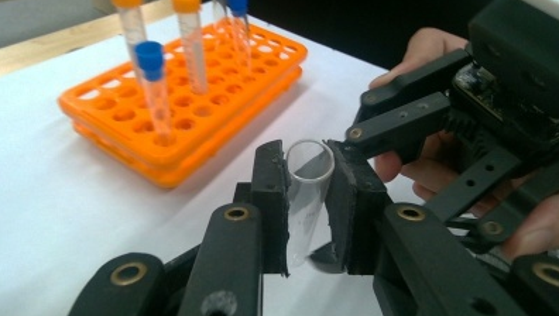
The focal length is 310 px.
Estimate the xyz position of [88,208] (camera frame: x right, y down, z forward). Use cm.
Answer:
(-15.1, 4.0, 23.7)

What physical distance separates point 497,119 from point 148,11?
0.569 meters

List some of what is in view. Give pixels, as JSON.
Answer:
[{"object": "clear tube", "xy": [307, 198]}]

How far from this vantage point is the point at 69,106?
0.803ft

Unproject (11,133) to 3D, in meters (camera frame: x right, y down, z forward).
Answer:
(-0.249, -0.023, 0.278)

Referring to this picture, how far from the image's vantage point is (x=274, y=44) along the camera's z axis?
0.374m

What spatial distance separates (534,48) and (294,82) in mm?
306

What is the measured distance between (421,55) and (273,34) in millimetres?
226

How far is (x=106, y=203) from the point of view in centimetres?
24.2

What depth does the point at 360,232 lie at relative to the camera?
82 mm

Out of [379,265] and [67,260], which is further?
[67,260]

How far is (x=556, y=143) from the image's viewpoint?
0.117 metres

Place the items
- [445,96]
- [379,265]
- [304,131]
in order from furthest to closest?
[304,131] > [445,96] > [379,265]

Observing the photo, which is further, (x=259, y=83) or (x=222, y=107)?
(x=259, y=83)

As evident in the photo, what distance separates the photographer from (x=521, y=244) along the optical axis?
110mm

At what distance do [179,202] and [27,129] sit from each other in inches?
6.77

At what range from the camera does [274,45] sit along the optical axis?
364 millimetres

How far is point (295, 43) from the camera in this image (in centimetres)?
37.3
